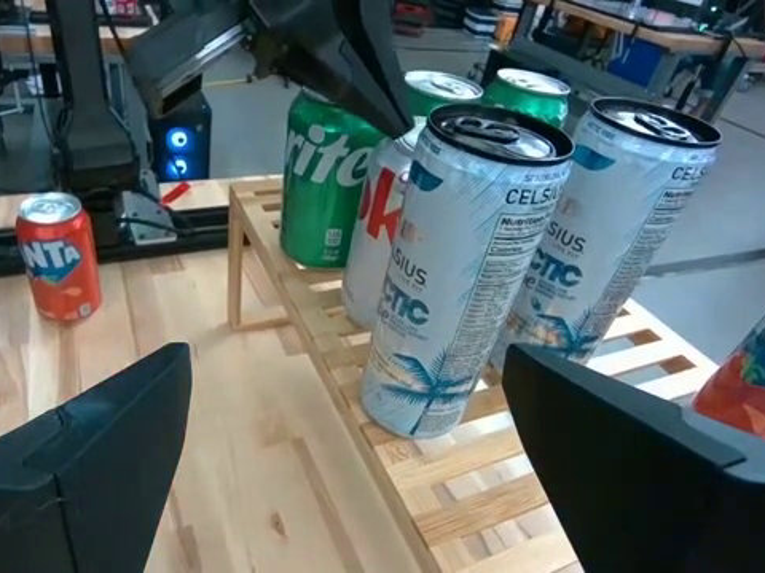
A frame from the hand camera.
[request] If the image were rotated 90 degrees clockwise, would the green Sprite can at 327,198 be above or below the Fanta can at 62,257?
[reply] Below
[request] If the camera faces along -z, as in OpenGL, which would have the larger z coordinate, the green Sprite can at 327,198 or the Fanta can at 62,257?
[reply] The green Sprite can
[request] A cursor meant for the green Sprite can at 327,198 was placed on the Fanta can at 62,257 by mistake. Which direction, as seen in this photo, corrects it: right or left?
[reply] Right
